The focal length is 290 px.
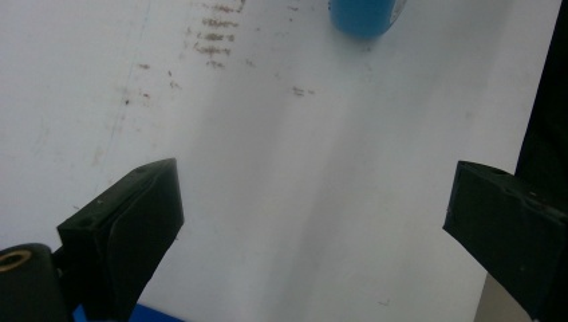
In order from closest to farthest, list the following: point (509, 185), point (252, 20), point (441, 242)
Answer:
point (509, 185)
point (441, 242)
point (252, 20)

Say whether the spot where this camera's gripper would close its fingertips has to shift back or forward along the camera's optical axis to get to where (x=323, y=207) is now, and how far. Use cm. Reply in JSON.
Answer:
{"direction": "forward", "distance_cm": 10.0}

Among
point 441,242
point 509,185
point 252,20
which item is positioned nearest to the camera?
point 509,185

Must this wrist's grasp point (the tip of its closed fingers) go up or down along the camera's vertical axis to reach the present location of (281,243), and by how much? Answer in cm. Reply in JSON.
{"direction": "down", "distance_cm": 5.3}

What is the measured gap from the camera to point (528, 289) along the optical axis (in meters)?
0.064

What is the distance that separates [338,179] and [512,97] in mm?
136

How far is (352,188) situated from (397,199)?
32 millimetres

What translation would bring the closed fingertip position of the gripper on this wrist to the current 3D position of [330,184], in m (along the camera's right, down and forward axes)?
(0.024, 0.010, 0.100)

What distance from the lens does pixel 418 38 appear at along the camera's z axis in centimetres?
21.3

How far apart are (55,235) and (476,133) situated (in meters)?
0.332

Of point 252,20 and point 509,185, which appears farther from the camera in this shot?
point 252,20

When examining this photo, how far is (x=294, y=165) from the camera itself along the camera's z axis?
217 millimetres

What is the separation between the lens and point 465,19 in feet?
0.692

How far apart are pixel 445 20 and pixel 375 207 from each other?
14.6cm

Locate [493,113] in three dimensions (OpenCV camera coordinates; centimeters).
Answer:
(14.9, -3.4, 20.6)

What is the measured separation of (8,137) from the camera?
24.2cm

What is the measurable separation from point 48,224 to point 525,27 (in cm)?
39.3

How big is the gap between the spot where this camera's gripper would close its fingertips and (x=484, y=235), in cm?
5.8

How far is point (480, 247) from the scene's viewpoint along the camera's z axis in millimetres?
78

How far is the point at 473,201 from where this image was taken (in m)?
0.080

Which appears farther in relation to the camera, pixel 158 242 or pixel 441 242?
pixel 441 242

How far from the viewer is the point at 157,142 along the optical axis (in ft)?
0.749

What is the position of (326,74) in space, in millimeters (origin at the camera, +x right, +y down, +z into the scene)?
(31, -65, 218)

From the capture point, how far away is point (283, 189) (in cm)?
21.7

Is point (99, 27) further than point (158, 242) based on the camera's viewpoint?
Yes

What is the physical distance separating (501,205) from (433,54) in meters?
0.176

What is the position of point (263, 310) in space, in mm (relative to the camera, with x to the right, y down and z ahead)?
(-16, 110, 213)
